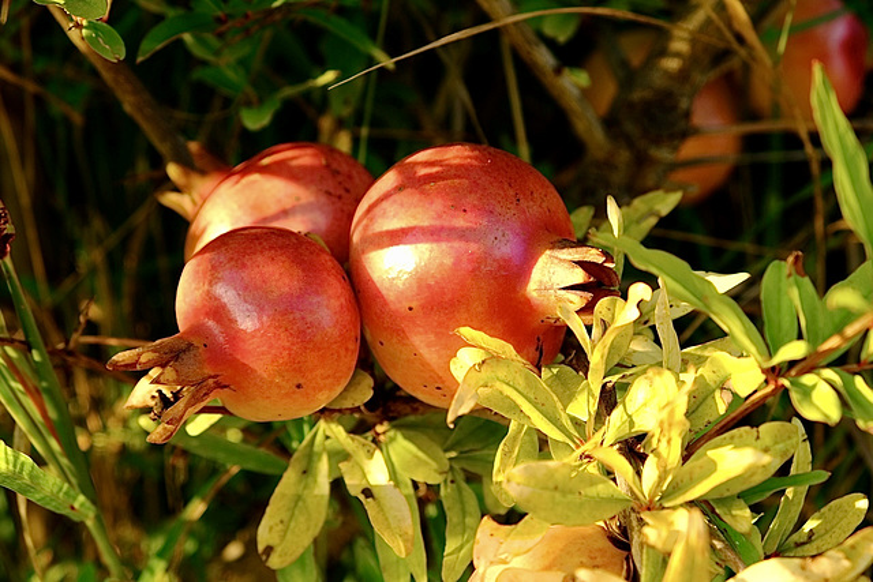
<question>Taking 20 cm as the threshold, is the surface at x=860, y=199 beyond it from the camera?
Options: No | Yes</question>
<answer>Yes</answer>
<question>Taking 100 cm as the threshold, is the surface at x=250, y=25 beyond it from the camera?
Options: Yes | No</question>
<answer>No</answer>
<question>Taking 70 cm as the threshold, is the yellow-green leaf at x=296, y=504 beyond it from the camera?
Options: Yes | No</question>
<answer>No</answer>
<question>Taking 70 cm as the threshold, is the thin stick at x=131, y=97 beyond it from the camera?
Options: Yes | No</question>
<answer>No</answer>
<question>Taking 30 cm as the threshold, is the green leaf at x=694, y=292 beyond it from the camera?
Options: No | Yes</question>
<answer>Yes</answer>
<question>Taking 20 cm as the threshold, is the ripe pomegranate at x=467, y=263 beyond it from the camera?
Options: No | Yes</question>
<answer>Yes</answer>
